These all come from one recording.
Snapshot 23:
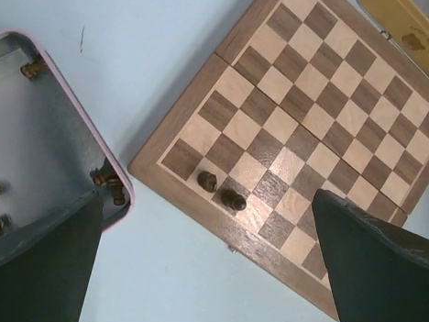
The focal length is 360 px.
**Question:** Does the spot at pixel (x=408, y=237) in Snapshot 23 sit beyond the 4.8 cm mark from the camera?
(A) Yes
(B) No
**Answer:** A

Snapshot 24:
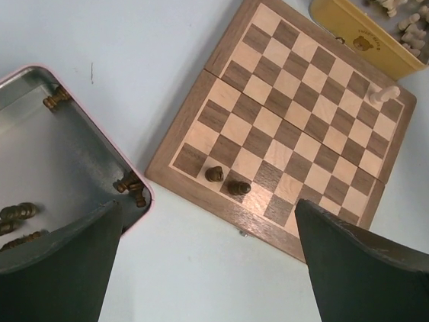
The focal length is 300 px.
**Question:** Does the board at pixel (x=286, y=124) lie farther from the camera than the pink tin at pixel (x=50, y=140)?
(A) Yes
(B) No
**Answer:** A

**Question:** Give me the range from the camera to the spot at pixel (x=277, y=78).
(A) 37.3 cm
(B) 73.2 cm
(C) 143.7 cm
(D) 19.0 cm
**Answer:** A

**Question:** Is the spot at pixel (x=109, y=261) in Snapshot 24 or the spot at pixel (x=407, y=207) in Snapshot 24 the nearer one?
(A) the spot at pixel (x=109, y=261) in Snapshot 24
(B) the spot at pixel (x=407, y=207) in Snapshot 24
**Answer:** A

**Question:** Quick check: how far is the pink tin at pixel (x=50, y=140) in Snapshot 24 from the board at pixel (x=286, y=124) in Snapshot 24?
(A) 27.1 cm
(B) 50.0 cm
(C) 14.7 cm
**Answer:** A

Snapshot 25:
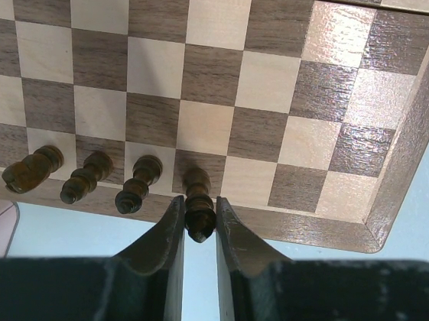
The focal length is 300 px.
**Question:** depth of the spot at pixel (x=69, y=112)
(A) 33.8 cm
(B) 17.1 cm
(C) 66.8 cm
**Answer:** B

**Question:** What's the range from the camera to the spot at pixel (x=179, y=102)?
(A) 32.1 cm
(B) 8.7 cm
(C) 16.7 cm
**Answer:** C

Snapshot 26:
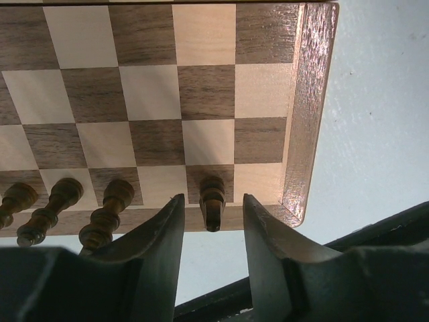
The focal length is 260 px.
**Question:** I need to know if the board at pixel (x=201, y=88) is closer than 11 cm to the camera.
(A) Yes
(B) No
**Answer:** B

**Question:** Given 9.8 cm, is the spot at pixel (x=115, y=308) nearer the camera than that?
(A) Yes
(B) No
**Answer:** A

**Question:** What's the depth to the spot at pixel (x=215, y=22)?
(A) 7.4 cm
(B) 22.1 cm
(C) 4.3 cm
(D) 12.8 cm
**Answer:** D

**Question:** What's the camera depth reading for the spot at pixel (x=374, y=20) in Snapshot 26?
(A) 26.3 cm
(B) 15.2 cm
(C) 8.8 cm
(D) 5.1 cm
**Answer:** B

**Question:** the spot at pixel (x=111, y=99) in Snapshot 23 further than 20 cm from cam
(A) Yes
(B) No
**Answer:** A

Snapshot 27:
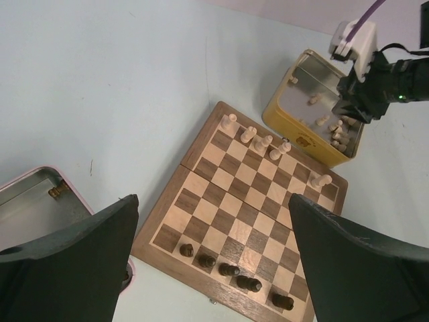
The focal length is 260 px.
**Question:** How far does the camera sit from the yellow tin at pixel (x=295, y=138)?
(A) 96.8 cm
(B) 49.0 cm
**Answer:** B

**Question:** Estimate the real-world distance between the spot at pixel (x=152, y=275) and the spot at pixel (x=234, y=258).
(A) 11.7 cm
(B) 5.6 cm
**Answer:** A

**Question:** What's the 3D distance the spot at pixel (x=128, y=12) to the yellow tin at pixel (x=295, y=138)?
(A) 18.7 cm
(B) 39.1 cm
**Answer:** B

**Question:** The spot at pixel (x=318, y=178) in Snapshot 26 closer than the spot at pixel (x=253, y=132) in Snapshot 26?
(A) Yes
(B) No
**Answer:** B

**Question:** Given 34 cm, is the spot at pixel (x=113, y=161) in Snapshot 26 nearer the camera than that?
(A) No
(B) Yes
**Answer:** B

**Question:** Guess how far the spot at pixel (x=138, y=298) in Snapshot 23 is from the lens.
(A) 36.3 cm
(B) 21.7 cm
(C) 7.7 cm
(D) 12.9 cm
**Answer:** A

